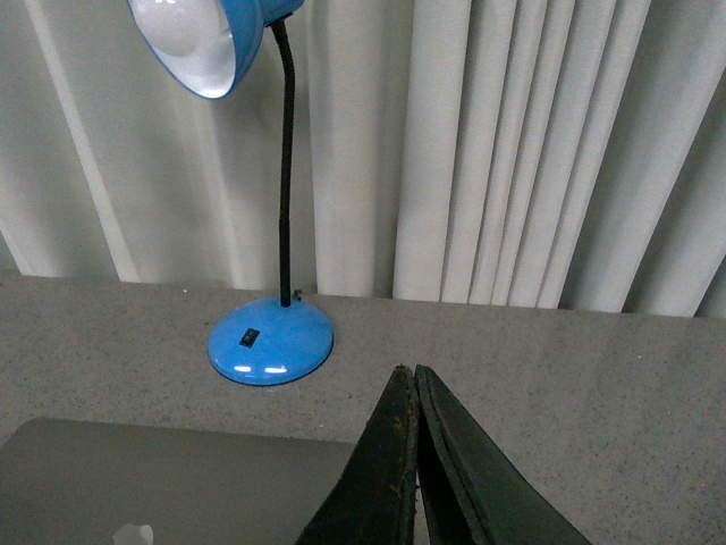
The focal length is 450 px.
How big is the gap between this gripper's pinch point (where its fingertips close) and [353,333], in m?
0.444

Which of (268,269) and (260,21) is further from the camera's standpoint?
(268,269)

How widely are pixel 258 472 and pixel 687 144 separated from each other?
51.9 centimetres

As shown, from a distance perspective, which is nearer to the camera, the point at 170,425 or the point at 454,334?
the point at 170,425

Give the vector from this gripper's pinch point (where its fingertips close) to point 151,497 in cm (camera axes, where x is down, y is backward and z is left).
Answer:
(15.1, -25.4, 17.6)

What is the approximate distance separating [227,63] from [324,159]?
18.3 centimetres

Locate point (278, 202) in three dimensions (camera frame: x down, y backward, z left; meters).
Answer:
(-0.095, -0.569, 0.107)

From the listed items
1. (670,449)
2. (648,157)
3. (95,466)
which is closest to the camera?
(95,466)

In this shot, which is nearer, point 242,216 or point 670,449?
point 670,449

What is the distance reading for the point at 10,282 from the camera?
62.2 cm

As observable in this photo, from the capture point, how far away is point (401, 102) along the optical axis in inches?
19.63

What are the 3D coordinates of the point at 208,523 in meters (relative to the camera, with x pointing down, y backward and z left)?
(0.185, -0.337, 0.117)

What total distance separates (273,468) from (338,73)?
0.368 metres

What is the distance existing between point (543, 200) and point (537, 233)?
0.142ft

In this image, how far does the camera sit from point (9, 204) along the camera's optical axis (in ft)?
1.879

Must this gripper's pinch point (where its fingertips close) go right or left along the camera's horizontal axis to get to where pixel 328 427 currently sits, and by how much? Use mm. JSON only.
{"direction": "left", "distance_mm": 41}

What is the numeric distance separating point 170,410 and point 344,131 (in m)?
0.331

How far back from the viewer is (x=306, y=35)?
439 mm

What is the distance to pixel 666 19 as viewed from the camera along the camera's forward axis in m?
0.419

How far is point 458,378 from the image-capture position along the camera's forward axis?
48.2cm

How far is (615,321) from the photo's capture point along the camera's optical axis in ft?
1.885

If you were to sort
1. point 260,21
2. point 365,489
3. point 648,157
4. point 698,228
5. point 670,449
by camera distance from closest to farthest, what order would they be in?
point 365,489
point 260,21
point 670,449
point 648,157
point 698,228

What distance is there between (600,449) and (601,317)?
222 mm

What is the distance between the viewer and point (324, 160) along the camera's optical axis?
50.3cm

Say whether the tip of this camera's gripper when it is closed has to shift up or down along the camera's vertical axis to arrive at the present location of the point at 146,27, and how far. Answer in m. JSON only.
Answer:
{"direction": "up", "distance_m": 0.197}

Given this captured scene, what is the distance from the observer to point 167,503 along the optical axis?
35.0 cm

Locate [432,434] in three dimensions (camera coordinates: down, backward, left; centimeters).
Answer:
(2.7, -7.8, -1.2)
